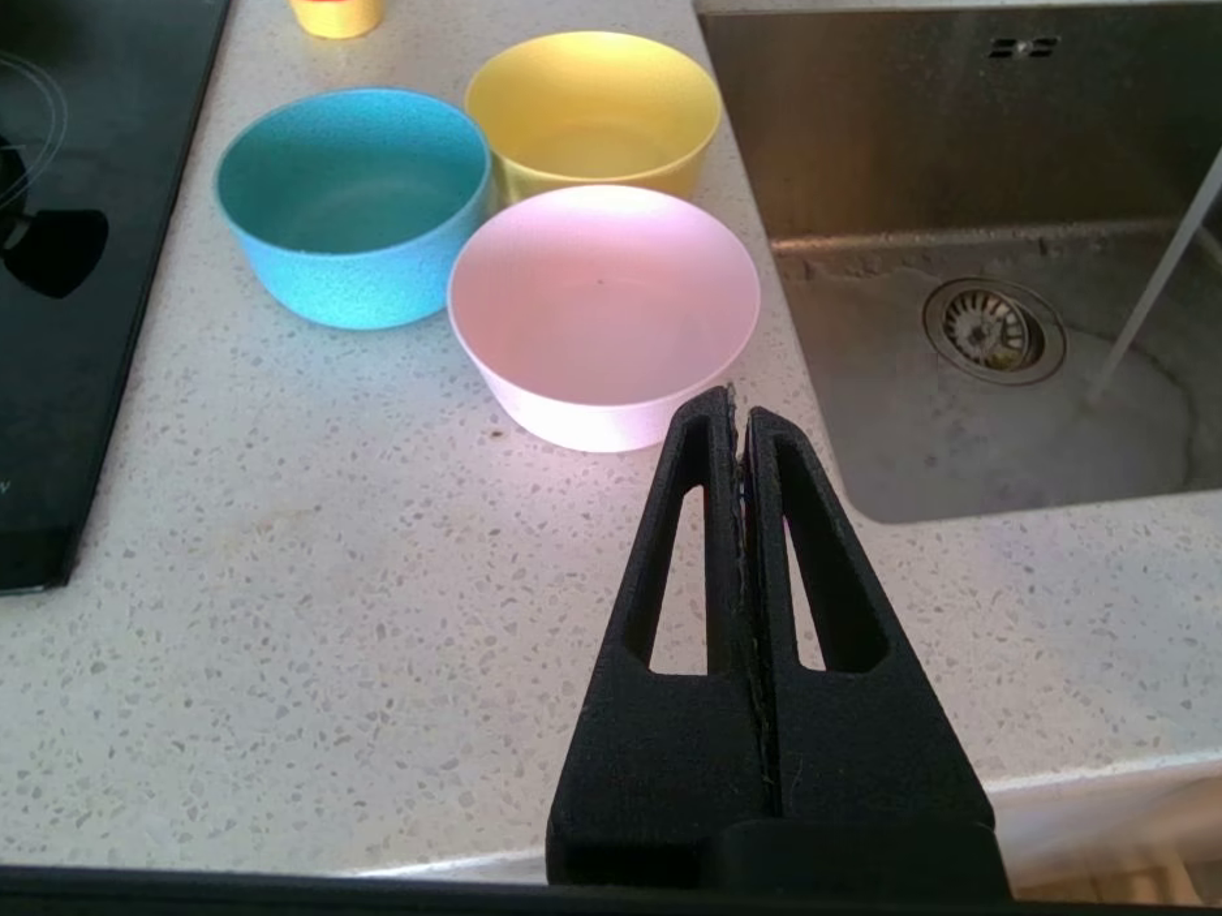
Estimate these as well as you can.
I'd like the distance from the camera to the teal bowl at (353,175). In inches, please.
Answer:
About 16.0 inches.
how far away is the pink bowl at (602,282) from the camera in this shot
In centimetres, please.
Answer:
37.6 centimetres from the camera.
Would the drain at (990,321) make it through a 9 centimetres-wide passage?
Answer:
no
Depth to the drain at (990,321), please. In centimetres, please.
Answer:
Approximately 72.0 centimetres.
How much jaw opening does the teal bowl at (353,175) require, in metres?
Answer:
My estimate is 0.111 metres.
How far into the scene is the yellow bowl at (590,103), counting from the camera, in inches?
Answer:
Around 17.7 inches.
